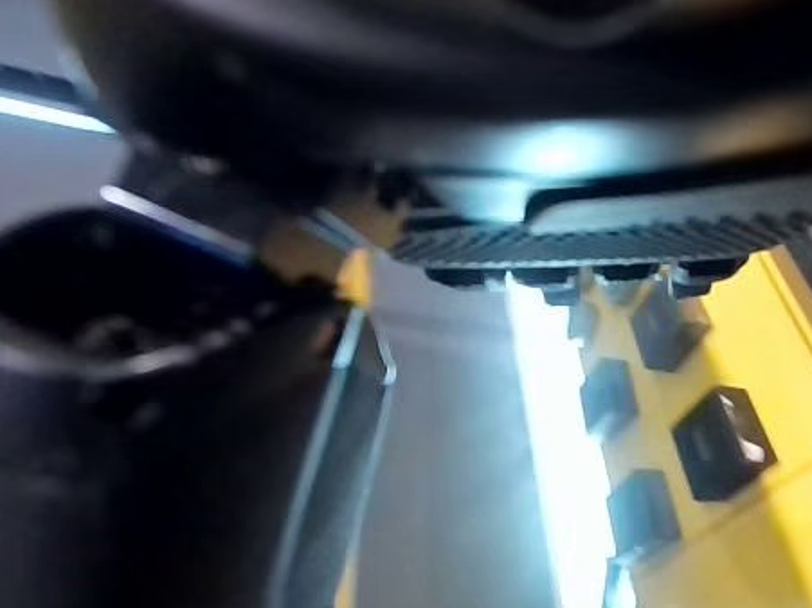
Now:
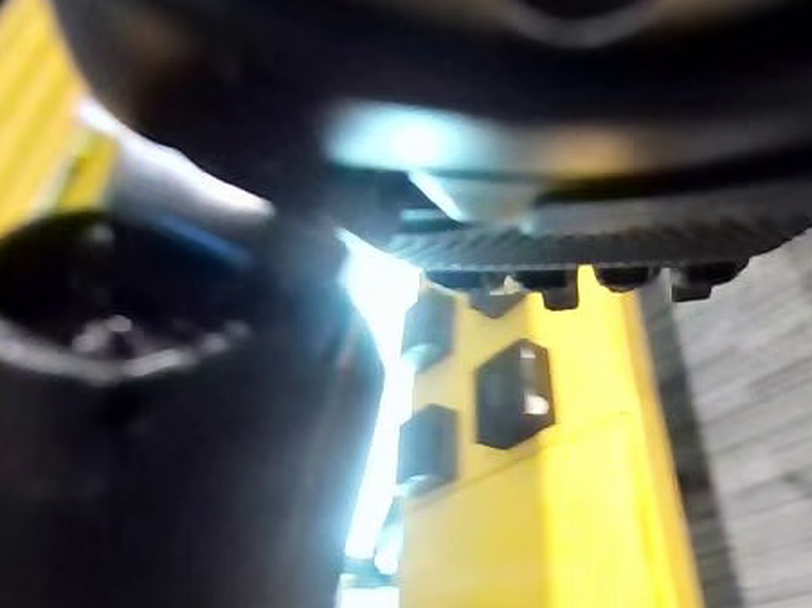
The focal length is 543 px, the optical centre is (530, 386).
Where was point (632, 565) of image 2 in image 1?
out of view
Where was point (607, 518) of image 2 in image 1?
out of view
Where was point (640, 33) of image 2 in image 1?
on the gripper
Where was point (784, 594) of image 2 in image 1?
out of view
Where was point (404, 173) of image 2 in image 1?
on the gripper
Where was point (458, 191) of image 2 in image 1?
on the gripper
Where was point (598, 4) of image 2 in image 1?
on the gripper
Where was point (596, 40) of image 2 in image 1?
on the gripper
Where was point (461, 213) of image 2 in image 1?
on the gripper
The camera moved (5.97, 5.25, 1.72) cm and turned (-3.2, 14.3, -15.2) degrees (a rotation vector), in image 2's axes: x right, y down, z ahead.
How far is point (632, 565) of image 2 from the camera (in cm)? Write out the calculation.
In image 1: out of view, so can't triangulate
Estimated depth: about 52.6 cm
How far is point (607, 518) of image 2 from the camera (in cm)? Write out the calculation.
In image 1: out of view, so can't triangulate
Estimated depth: about 55.7 cm
